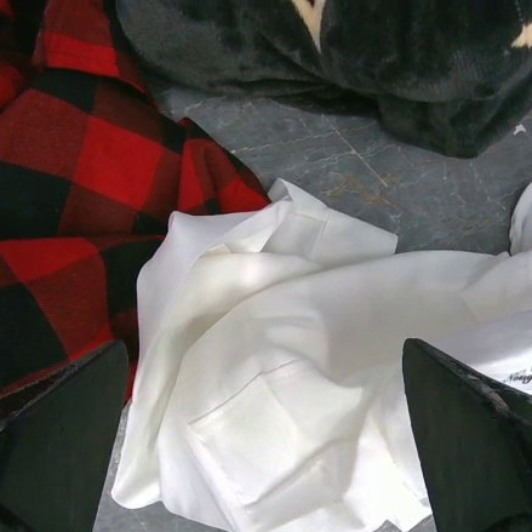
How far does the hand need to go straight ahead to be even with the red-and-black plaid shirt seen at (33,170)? Something like 0.104 m.
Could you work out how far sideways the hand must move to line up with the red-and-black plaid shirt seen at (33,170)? Estimate: 0.108 m left.
